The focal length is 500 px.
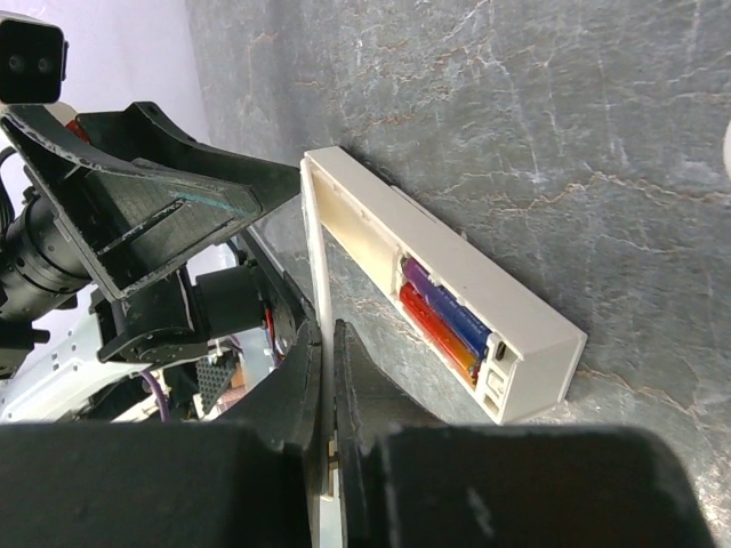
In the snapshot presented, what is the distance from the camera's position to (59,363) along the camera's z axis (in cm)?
42.3

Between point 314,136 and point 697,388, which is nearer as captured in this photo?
point 697,388

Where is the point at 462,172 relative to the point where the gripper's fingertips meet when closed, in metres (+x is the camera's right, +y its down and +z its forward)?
(0.042, -0.051, 0.015)

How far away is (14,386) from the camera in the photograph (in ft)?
1.48

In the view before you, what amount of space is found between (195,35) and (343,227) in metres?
0.45

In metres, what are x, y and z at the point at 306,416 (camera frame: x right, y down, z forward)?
(-0.010, 0.023, 0.079)

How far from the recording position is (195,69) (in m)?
0.63

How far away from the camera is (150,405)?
1.30 meters

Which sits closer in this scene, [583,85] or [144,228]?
[583,85]

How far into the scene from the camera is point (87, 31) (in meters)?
0.56

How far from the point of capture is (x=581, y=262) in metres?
0.13

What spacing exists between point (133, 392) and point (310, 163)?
3.949ft

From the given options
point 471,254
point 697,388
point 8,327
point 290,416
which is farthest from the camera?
point 8,327

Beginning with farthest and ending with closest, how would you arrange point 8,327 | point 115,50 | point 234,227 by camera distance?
point 115,50, point 8,327, point 234,227

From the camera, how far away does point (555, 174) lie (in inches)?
5.07

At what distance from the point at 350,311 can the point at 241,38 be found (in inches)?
9.10

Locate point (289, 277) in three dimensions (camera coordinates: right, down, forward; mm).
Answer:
(-64, 3, 409)

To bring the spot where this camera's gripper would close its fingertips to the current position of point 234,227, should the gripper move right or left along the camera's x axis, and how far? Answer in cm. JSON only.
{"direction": "left", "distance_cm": 4.9}

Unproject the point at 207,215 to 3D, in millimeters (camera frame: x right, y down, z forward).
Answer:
(-73, -27, 223)

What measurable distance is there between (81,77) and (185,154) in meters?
0.41

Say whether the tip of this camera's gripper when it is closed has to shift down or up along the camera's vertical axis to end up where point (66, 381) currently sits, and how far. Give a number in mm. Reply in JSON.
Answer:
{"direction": "down", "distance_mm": 80}

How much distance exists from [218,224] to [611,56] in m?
0.17

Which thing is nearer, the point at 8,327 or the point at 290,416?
the point at 290,416

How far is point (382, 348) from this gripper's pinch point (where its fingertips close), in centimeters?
11.6

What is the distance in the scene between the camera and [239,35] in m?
0.37

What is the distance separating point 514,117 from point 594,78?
2.6cm

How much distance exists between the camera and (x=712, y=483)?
110 millimetres
